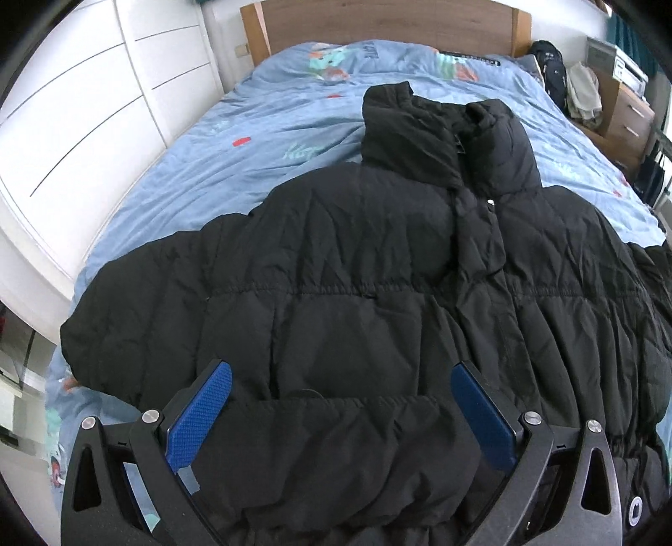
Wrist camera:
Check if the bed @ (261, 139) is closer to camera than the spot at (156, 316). no
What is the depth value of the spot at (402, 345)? 17.1 cm
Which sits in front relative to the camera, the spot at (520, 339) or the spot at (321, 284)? the spot at (520, 339)
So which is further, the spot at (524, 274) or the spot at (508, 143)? the spot at (508, 143)
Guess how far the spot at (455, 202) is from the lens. 22.4 cm
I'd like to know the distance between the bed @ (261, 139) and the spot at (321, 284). 47.2 cm
